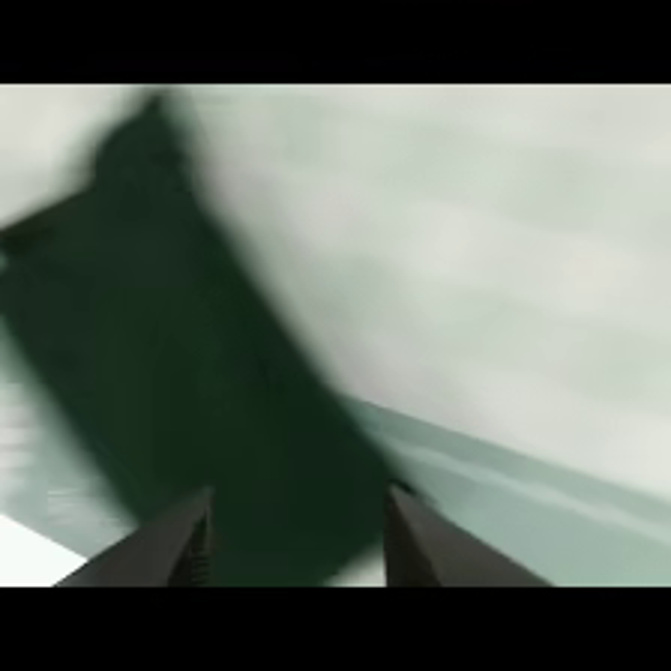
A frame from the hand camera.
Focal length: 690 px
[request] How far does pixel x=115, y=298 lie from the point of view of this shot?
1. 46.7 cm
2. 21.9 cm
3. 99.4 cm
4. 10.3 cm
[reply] 1
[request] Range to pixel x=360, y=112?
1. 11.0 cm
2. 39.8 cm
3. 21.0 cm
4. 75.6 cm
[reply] 2
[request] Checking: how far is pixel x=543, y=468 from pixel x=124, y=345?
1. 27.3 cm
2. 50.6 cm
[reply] 1
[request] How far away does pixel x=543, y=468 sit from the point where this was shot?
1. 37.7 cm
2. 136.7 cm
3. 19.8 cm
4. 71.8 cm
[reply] 1
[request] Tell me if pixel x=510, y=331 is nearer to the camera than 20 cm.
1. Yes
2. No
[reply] 2
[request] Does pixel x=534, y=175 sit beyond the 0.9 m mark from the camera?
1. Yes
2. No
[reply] 2
